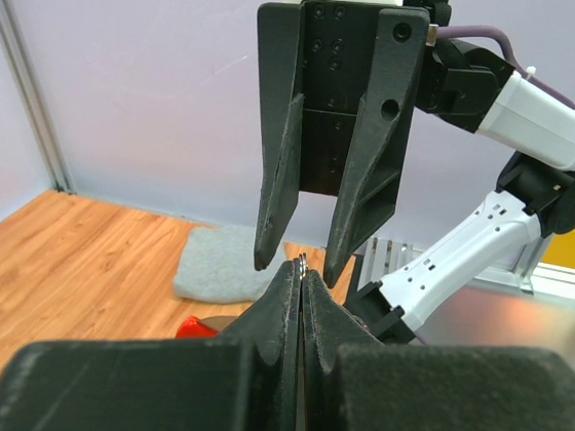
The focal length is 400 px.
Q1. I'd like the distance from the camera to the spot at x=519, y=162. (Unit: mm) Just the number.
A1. 463

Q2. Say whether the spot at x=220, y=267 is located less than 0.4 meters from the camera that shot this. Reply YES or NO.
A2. NO.

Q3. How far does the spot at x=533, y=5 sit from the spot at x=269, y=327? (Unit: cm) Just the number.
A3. 64.6

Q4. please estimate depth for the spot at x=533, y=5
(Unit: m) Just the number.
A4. 0.538

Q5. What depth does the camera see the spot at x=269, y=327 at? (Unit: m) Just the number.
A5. 0.087

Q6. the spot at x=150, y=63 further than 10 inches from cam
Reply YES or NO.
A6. YES.

